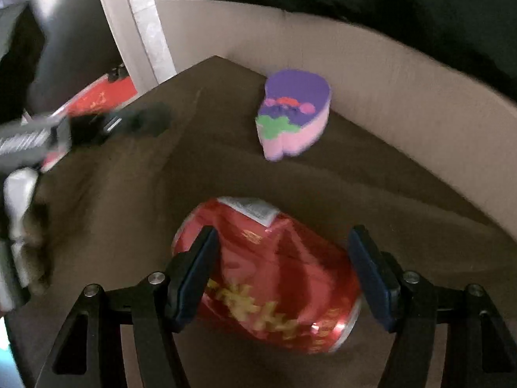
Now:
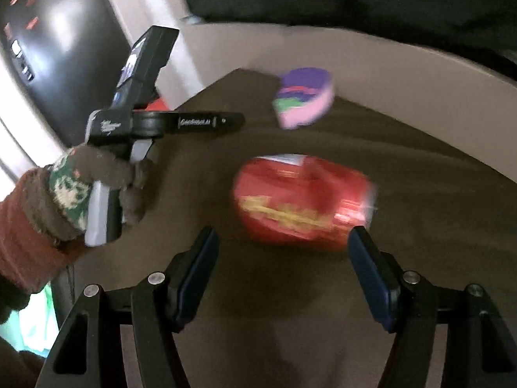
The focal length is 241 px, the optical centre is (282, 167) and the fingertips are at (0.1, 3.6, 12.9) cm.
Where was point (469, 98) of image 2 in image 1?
[511, 157]
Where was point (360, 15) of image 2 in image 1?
[390, 15]
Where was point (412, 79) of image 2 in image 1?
[447, 116]
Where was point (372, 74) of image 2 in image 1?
[391, 95]
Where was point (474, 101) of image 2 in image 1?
[515, 162]
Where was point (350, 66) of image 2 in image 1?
[361, 77]
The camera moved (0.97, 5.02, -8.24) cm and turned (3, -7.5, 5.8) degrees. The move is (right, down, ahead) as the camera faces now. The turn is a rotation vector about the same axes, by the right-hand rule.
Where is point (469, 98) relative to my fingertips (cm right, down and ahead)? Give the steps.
Match in image 1: (511, 157)
Lens distortion: too large to triangulate
Depth by eye ≈ 19.0 cm
Right of the camera ≈ 19.7 cm
Down from the camera ≈ -7.3 cm
Offset = (right, down, depth) - fingertips = (19.7, -7.3, 19.0) - (0.1, 3.6, 12.9) = (19.6, -10.9, 6.1) cm
Between the fingers? no
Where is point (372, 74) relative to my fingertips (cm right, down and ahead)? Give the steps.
Match in image 1: (391, 95)
Lens distortion: noticeable, but triangulation still works here
Corrected for the turn = (391, 95) rotated by (-3, 7.5, -5.8) degrees = (422, 91)
Shift in x = 422 - 372 = 50 px
Pixels from centre = 422 - 282 = 140 px
Depth = (focal length × move right - pixels from centre × move ahead) / shift = (241 × 0.97 - 140 × (-8.24)) / 50 = (233.77 - (-1153.6)) / 50 = 1387.37 / 50 = 27.7 cm
Right of the camera ≈ 11.4 cm
Down from the camera ≈ -11.7 cm
Offset = (right, down, depth) - fingertips = (11.4, -11.7, 27.7) - (0.1, 3.6, 12.9) = (11.3, -15.3, 14.8) cm
Between the fingers? no
